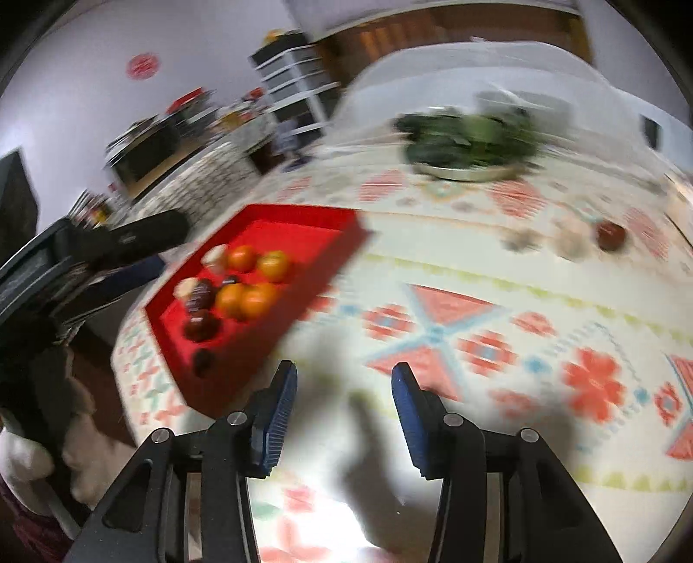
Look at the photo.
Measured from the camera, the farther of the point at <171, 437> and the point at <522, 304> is the point at <522, 304>.
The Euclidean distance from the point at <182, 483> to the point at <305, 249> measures 11 inches.
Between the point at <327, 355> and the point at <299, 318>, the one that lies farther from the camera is the point at <299, 318>.
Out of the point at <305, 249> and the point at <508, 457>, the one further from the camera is the point at <305, 249>.
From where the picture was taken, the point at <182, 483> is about 2 inches away.
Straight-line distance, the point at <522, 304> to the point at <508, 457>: 6 inches.
